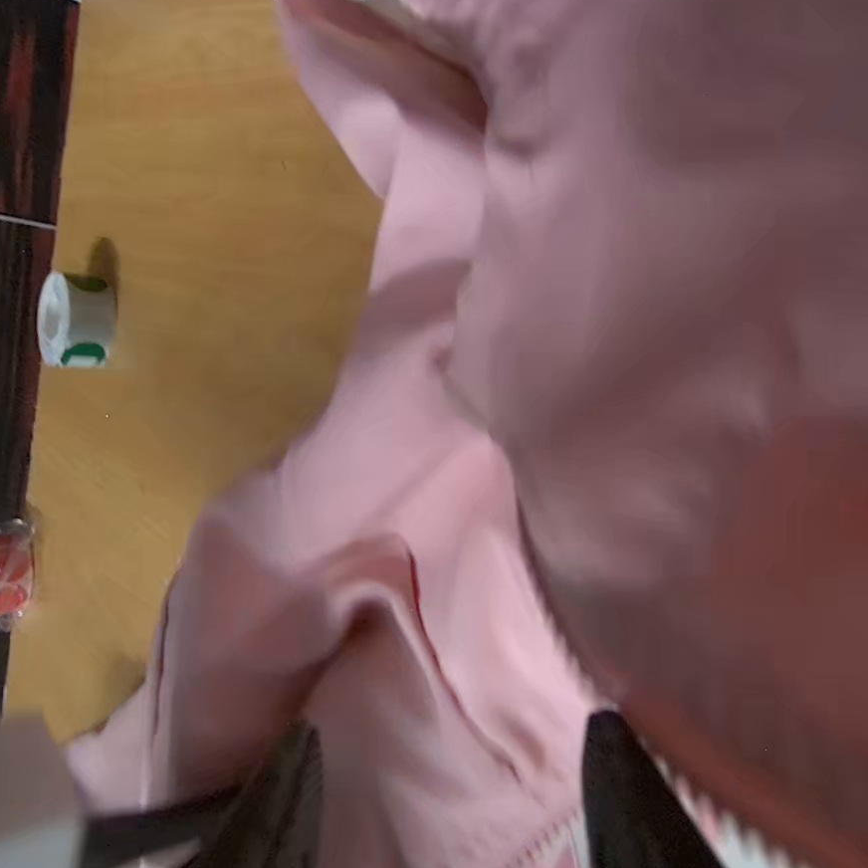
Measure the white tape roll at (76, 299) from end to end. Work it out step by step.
Actual span ≈ 5.1 cm
Endpoints: (77, 277), (77, 366)
Span in the image = 366 - 277 = 89 px
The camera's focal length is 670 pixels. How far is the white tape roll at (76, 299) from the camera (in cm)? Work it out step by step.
Depth = focal length · actual span / span in the image = 670 · 5.1 / 89 = 38.4 cm
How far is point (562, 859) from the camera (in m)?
0.166
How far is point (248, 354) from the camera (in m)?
0.309
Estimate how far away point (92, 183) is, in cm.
44.9
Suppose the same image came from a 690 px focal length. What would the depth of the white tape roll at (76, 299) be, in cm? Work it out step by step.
Depth = focal length · actual span / span in the image = 690 · 5.1 / 89 = 39.5 cm
